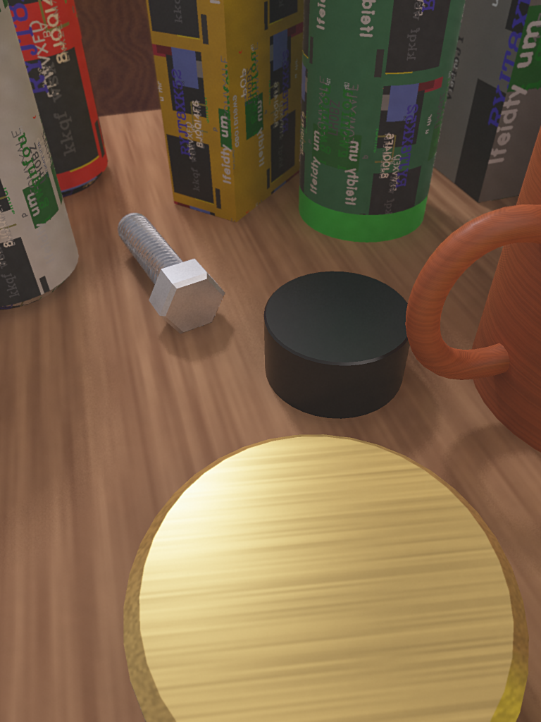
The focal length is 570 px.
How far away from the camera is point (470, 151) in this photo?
30.6 cm

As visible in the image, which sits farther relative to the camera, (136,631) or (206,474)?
(206,474)

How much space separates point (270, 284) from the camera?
258mm

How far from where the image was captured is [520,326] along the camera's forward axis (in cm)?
17.5

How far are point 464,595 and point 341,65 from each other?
0.205m

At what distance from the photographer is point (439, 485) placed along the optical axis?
137 millimetres

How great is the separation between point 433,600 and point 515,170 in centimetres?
25.8

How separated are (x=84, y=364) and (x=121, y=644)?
10.9 cm

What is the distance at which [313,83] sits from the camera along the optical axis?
24.8cm

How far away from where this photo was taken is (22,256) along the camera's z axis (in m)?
0.229

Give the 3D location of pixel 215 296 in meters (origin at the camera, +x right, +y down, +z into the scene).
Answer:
(-0.022, -0.026, 0.229)

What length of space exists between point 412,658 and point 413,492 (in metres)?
0.038

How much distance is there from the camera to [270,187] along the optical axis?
31.6cm

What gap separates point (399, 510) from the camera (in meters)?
0.132

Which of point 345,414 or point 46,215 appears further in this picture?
point 46,215

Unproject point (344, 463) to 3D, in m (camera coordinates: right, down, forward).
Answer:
(0.018, 0.026, 0.142)

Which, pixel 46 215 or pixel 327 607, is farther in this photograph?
pixel 46 215
